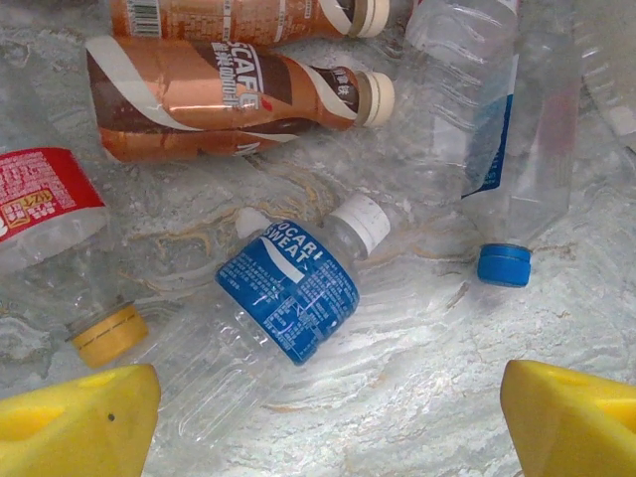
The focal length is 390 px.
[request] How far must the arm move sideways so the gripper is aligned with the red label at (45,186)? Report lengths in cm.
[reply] Left by 11.6 cm.
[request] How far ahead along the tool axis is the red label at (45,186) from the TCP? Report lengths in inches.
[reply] About 3.2 in.
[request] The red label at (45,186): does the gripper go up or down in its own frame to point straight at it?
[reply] Up.
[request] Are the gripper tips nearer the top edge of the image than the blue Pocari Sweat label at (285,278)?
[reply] No.
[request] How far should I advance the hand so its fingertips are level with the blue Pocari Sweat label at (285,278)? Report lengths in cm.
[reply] About 8.2 cm.
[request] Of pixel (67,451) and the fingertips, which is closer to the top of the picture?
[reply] The fingertips.
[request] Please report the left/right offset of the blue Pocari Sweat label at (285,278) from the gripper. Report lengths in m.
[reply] Left by 0.019 m.
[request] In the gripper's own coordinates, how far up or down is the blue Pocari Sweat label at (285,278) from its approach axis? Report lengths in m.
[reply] Down by 0.020 m.
